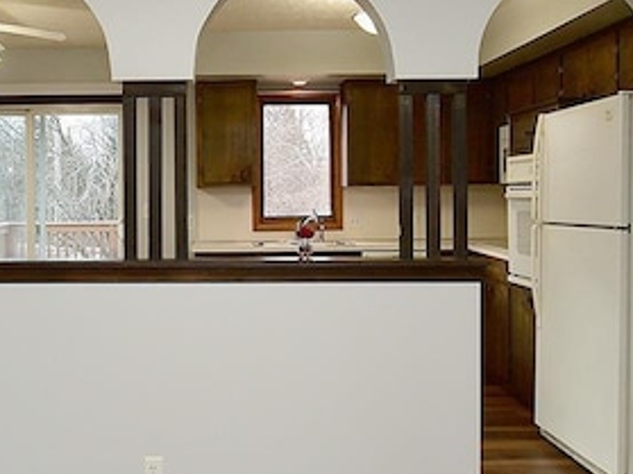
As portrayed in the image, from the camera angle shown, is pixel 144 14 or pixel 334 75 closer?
pixel 144 14

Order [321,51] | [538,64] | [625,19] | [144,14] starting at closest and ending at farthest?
1. [144,14]
2. [625,19]
3. [538,64]
4. [321,51]

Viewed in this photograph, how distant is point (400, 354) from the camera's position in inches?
115

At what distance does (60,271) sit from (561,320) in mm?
2424

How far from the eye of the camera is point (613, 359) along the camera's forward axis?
3.54 metres

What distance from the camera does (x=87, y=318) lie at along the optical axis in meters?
2.82

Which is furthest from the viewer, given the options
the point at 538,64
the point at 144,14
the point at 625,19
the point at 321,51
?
the point at 321,51

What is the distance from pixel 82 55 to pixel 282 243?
2248 millimetres

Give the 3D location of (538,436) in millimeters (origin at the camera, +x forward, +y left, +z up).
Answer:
(4408, -1157, -1034)

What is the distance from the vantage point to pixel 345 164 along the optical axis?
5.79 metres

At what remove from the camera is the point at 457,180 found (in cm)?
300

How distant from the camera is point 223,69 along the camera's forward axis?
582 cm

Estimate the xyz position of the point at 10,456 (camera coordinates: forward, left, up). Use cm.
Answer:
(284, 108, -77)

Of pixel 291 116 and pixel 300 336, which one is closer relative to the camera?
pixel 300 336

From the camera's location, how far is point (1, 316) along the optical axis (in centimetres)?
280

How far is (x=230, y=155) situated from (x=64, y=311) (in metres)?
3.02

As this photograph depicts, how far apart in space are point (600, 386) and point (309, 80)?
9.85ft

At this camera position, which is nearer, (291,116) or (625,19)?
(625,19)

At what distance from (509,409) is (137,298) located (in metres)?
2.81

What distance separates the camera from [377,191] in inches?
237

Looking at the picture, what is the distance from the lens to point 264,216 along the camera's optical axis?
598 centimetres

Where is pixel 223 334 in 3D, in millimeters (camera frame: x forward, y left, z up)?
(2865, 336, -340)

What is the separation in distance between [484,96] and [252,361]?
349 cm
